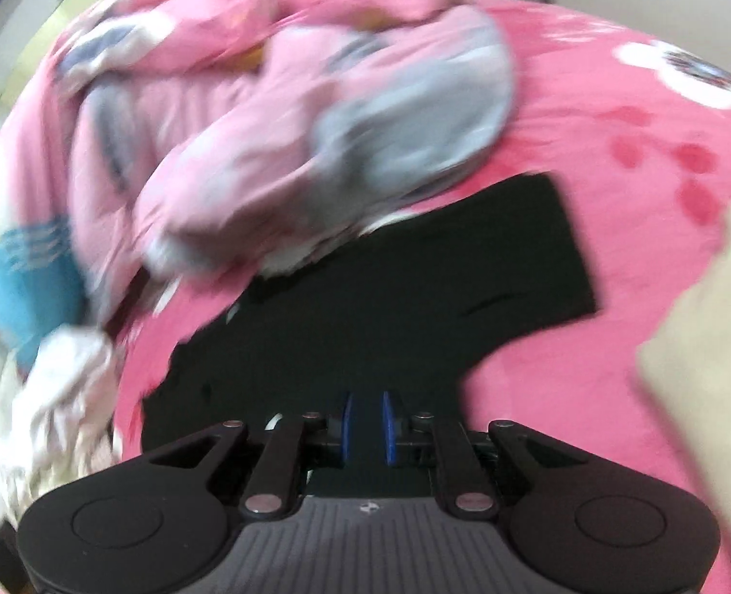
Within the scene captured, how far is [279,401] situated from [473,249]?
23.3cm

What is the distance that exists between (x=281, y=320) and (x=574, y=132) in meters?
0.380

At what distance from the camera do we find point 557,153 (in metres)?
0.305

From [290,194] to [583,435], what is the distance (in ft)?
1.079

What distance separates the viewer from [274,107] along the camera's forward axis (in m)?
0.317

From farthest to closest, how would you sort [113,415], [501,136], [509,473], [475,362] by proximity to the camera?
[113,415] > [501,136] > [475,362] > [509,473]

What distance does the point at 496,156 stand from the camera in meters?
0.346

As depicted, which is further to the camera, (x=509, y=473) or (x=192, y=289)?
(x=192, y=289)

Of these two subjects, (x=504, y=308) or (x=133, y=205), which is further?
(x=133, y=205)

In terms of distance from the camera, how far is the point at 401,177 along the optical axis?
1.180ft

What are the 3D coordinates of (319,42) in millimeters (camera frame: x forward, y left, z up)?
(544, 87, 474)

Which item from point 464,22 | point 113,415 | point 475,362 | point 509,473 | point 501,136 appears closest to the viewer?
point 509,473

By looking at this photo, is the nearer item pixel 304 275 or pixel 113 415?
pixel 304 275

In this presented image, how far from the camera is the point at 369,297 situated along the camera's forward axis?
33.4 centimetres

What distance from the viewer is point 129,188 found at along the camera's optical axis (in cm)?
58.7

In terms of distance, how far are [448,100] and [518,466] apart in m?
0.371

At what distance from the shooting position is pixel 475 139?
34.3 centimetres

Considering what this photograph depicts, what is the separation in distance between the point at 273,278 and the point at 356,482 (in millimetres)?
269

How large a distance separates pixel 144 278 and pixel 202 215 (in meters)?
0.510

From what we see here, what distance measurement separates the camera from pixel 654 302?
19.5cm

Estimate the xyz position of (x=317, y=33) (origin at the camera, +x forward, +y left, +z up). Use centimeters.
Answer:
(56.2, 9.5, 51.6)

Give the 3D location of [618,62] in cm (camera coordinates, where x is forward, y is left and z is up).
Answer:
(31.4, -33.5, 32.1)

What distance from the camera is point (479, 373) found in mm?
255
